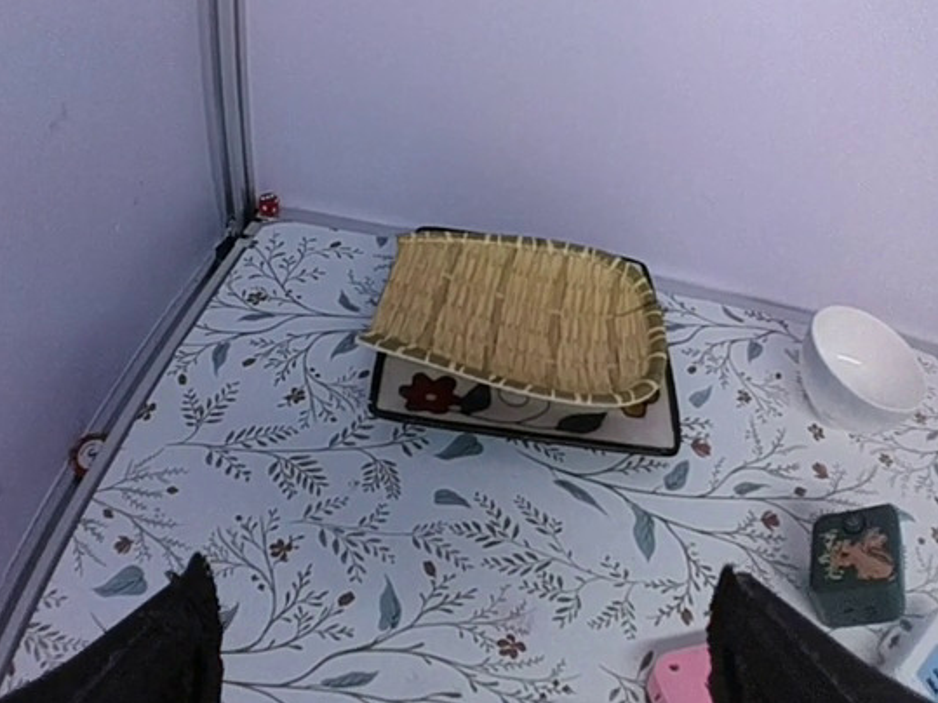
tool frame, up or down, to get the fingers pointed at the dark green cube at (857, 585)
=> down
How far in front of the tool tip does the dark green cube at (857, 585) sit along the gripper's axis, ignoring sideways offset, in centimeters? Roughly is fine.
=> about 11 centimeters
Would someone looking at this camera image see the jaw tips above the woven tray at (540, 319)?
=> nope
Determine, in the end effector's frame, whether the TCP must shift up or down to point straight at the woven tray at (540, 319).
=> down
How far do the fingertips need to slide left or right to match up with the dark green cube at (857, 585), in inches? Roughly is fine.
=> 9 inches to the right
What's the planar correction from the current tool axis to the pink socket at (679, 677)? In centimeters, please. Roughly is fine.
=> 11 centimeters to the right; 20 centimeters down
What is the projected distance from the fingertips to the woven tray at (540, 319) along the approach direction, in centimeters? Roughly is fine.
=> about 34 centimeters
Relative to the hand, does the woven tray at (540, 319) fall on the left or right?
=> right
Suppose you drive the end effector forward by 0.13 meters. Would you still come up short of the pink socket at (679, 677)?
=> nope
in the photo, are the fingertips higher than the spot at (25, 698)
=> yep
